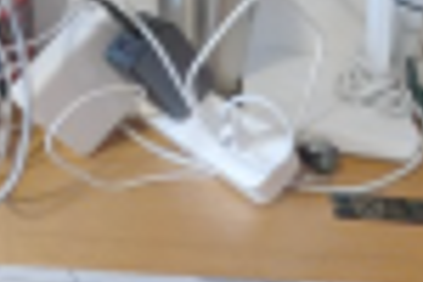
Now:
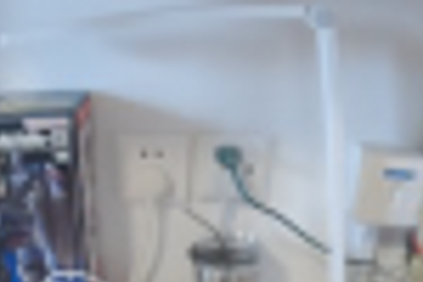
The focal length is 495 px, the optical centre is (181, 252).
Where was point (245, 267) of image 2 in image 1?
out of view
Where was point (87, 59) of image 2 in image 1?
out of view
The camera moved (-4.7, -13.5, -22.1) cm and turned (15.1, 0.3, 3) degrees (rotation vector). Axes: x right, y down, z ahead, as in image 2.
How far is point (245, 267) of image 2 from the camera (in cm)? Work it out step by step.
Same point in image 1: out of view, so can't triangulate
Depth by eye ≈ 56.5 cm
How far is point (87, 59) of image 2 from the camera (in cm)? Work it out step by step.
Same point in image 1: out of view, so can't triangulate
Depth by eye ≈ 52.8 cm
